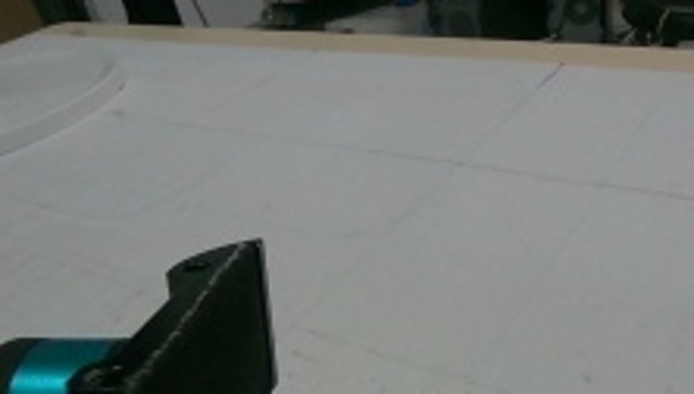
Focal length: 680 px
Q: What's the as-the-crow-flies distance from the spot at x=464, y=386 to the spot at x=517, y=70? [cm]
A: 26.0 cm
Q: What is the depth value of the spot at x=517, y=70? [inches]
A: 16.4 in
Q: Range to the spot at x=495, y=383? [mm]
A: 205 mm
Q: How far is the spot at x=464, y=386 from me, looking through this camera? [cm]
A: 20.6 cm
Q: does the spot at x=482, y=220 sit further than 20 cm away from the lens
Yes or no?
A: Yes
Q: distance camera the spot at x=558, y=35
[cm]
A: 177.3 cm
